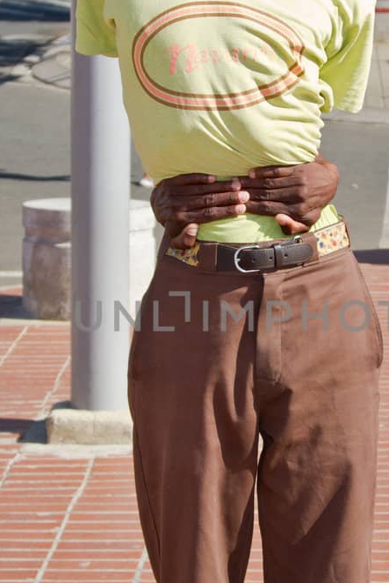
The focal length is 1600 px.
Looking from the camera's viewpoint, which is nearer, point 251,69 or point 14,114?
point 251,69

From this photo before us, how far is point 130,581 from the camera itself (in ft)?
15.5

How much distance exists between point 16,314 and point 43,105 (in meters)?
10.4

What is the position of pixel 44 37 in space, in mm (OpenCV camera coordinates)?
(-2411, -4093, 26060)

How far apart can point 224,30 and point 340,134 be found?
13155 millimetres

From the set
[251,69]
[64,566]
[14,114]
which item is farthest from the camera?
[14,114]

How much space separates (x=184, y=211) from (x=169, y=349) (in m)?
0.25

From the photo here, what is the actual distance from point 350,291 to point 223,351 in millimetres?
281

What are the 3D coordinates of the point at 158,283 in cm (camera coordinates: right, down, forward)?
(-7, -2, 301)

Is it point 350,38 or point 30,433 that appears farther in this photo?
point 30,433

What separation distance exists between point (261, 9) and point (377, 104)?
15.0 meters

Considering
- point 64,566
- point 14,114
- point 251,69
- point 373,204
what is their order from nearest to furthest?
point 251,69, point 64,566, point 373,204, point 14,114

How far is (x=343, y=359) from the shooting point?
9.57 ft

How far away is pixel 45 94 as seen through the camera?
19.2 m

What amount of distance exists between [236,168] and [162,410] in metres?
0.46

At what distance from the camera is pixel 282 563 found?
117 inches

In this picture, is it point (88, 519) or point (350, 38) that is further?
point (88, 519)

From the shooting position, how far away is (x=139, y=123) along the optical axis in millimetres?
2946

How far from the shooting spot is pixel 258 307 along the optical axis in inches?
113

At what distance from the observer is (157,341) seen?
2953 mm

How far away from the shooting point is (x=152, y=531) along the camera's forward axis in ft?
9.89

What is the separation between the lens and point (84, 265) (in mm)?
5848

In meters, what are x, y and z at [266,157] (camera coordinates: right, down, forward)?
(0.13, -0.24, 2.88)
